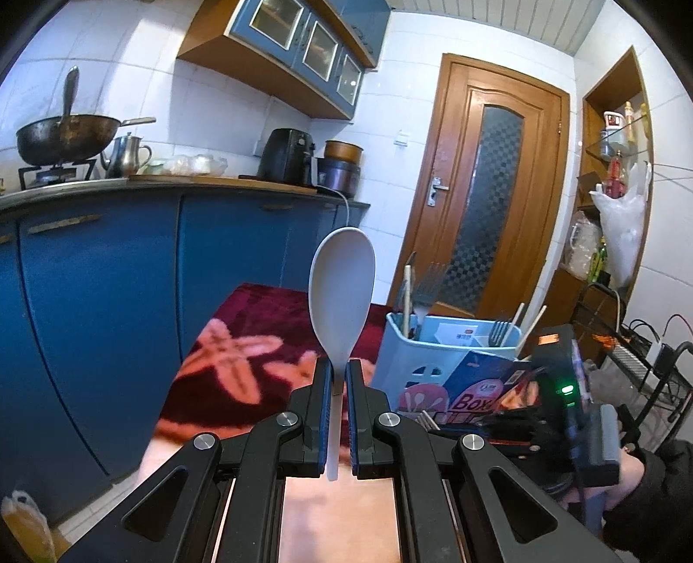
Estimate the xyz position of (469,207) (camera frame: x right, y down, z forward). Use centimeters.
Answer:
(70.4, -42.9, 138.4)

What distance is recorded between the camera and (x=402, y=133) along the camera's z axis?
4.655 ft

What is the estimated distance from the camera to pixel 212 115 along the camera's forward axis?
3.000ft

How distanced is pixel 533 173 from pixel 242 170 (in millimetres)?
1601

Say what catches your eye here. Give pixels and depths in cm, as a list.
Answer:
- dark red flower-patterned blanket (243, 329): 36.6 cm
- white plastic rice paddle (343, 290): 12.0 cm

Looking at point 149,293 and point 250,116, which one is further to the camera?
point 250,116

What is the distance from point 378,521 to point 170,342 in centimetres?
63.8

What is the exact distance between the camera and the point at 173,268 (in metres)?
0.532

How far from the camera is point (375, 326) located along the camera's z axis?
18.80 inches

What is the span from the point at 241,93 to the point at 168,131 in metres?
0.439

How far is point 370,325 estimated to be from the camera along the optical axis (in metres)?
0.477

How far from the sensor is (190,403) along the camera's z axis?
219 mm

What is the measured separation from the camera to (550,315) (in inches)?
41.80

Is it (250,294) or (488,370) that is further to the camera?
(250,294)

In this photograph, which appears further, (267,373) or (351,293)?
(267,373)

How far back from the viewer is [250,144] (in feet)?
3.952

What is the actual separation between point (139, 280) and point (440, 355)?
22.46 inches

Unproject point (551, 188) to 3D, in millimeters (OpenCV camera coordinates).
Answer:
(1181, -555, 1147)
